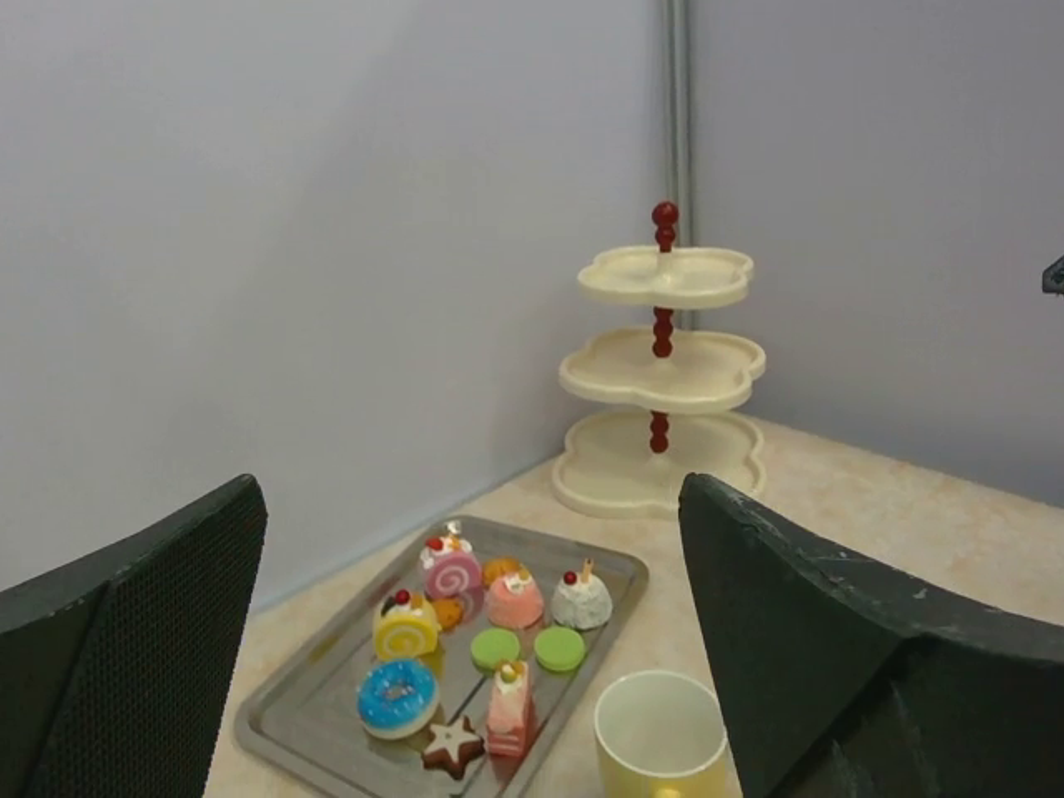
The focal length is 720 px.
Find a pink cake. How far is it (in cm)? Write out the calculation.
Position in the image: (514, 594)
Edge pixels: (487, 615), (539, 589)
Apparent size = sqrt((539 - 487)**2 + (615 - 589)**2) = 58 px
Actual size ~ 5.5 cm
Distance = focal length * actual size / apparent size = 720 * 5.5 / 58 = 68.3 cm
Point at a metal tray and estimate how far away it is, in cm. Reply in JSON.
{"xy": [295, 724], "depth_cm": 60.4}
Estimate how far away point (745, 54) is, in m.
0.876
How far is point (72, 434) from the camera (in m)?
0.635
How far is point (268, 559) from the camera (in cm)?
77.9
